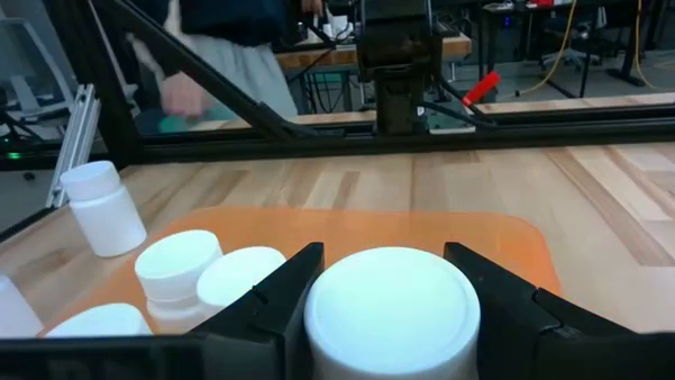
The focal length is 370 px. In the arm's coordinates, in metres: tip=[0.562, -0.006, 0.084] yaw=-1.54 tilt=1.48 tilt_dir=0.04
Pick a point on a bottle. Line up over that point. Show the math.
Bottle: at (103, 208)
Going straight down, the gripper lands: below the picture
Gap right in the picture: about -0.210 m
Gap up in the picture: about 0.157 m
Picture right, in the arm's axes = (cos(yaw), sin(yaw)) = (cos(-1.54), sin(-1.54)) = (0.031, -1.000)
Picture up, in the arm's axes = (-sin(yaw), cos(yaw)) = (1.000, 0.031)
Move = gap right * picture right + gap up * picture up = -0.210 * (0.031, -1.000) + 0.157 * (1.000, 0.031) = (0.150, 0.215) m
Goal = tip + move = (0.562, -0.006) + (0.150, 0.215) = (0.712, 0.209) m
Distance to move = sqrt(0.150^2 + 0.215^2) = 0.262 m
Lined up before moving (within 0.02 m)? 0.262 >= 0.02, so no
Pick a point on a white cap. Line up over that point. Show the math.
White cap: at (173, 262)
Going straight down, the gripper lands: below the picture
Gap right in the picture: about -0.090 m
Gap up in the picture: about 0.036 m
Picture right, in the arm's axes = (cos(yaw), sin(yaw)) = (cos(-1.54), sin(-1.54)) = (0.031, -1.000)
Picture up, in the arm's axes = (-sin(yaw), cos(yaw)) = (1.000, 0.031)
Move = gap right * picture right + gap up * picture up = -0.090 * (0.031, -1.000) + 0.036 * (1.000, 0.031) = (0.033, 0.091) m
Goal = tip + move = (0.562, -0.006) + (0.033, 0.091) = (0.595, 0.085) m
Distance to move = sqrt(0.033^2 + 0.091^2) = 0.097 m
Lined up before moving (within 0.02 m)? 0.097 >= 0.02, so no
